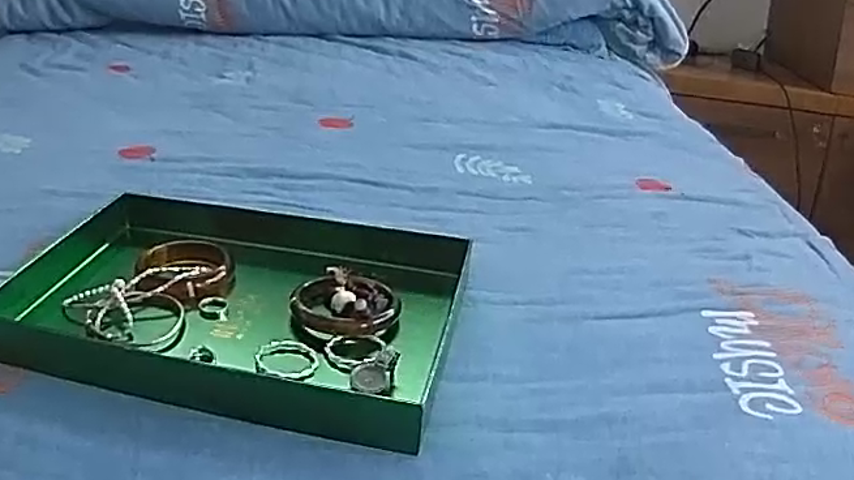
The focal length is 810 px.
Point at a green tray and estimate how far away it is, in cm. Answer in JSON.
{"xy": [254, 399], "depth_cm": 44.6}
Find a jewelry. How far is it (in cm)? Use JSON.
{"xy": [214, 308], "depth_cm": 56.6}
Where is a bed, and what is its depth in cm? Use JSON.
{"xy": [582, 277], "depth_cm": 63.3}
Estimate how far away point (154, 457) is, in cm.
42.2
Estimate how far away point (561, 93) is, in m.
1.201
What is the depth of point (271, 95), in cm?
109.6
